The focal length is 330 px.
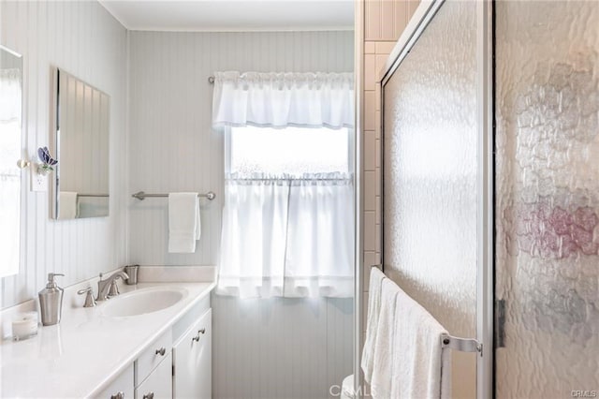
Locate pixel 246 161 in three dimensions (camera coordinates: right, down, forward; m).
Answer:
(-0.34, -0.24, 2.13)

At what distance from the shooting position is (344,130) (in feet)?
6.93

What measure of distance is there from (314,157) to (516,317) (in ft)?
5.44

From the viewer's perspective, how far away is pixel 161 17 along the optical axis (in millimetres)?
2031

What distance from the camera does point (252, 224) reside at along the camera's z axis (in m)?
2.10

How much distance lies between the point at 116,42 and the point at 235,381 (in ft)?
7.45

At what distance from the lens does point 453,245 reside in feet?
2.51

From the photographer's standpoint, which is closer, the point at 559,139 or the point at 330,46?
the point at 559,139

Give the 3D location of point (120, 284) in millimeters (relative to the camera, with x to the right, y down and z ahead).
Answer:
(-1098, 519, 2021)

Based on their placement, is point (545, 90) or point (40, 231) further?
point (40, 231)

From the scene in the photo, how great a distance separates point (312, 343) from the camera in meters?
2.15

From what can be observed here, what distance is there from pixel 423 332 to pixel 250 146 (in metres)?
1.67

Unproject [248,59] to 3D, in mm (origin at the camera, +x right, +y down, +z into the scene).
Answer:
(-333, -914, 2156)

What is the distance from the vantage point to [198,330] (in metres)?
1.84

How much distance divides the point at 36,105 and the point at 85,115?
32 cm

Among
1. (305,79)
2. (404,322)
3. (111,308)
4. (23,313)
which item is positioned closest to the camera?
(404,322)

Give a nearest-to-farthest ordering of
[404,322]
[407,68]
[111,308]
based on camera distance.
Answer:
[404,322] → [407,68] → [111,308]

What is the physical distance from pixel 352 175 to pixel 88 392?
1663 mm

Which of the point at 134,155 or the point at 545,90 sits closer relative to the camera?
the point at 545,90

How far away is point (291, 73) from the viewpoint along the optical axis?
2109 mm

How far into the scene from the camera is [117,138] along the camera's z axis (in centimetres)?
204

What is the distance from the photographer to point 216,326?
215 centimetres

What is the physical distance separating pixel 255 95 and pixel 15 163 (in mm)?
1281
